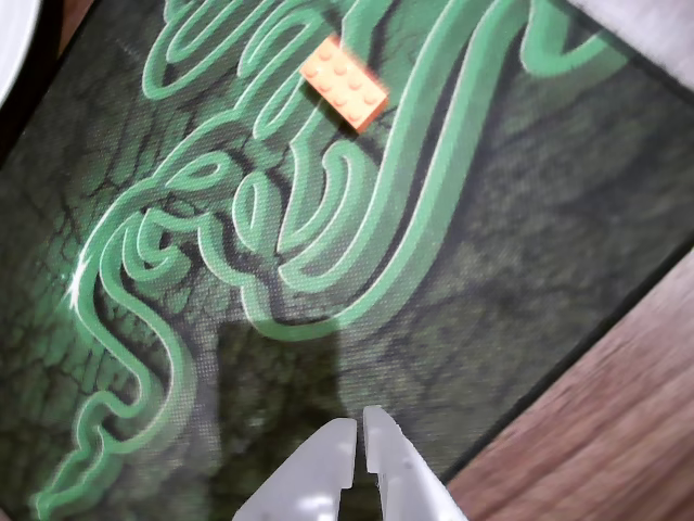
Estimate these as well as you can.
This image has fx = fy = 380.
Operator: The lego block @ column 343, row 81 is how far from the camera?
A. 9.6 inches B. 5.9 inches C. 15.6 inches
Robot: B.
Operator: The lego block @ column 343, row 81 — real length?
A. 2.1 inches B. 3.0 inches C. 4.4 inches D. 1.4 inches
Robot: D.
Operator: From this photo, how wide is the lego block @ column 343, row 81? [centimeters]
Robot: 2.0 centimeters
